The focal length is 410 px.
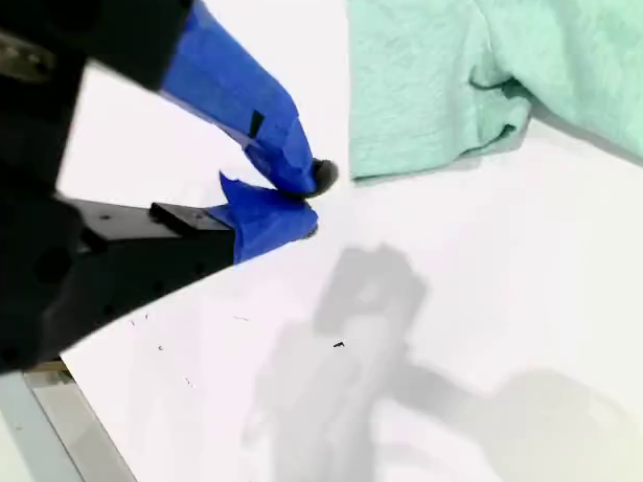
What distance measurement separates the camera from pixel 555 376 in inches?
5.03

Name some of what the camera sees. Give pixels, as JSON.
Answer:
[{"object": "tshirt", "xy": [492, 61]}]

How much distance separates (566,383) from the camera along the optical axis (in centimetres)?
12.6

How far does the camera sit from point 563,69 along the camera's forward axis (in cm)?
13.0

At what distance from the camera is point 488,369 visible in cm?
13.9

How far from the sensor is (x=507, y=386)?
0.135 m
